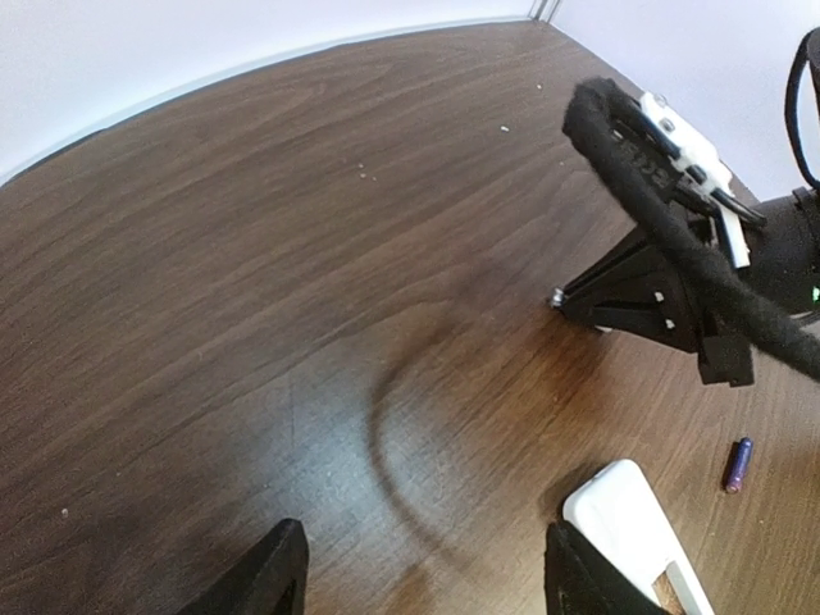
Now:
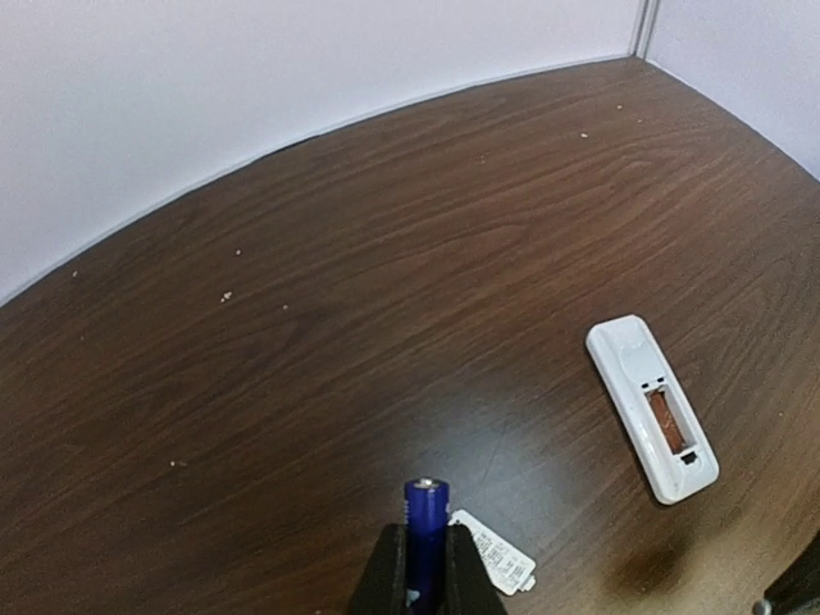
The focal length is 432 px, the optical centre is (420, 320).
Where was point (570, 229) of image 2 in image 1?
[514, 302]
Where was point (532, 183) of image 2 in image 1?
[445, 215]
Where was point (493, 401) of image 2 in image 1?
out of view
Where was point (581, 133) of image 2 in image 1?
[499, 125]
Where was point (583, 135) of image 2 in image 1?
[503, 128]
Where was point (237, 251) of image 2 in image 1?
out of view
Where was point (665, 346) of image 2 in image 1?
[652, 479]
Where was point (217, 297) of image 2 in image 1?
out of view
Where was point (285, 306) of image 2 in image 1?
[67, 510]
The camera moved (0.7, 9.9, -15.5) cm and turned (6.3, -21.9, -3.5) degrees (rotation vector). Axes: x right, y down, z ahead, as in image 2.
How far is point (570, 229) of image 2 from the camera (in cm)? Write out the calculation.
In image 1: (514, 302)
Lens distortion: too large to triangulate
Depth by eye ≈ 35.7 cm
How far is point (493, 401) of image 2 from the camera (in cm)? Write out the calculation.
In image 1: out of view, so can't triangulate
Depth by eye ≈ 27.4 cm
